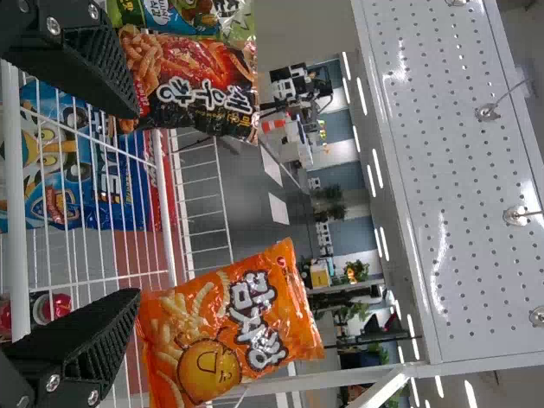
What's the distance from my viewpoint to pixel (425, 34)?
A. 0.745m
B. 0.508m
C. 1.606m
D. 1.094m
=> B. 0.508m
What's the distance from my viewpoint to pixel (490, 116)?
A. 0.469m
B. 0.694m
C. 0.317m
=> A. 0.469m
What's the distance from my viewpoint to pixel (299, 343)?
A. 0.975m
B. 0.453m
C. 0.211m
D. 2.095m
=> B. 0.453m
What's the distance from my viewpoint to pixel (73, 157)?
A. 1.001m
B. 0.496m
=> B. 0.496m
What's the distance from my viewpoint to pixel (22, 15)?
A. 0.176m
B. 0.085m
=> B. 0.085m
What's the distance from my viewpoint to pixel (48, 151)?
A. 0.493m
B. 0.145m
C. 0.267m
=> A. 0.493m
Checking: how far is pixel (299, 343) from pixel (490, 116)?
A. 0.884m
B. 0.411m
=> B. 0.411m
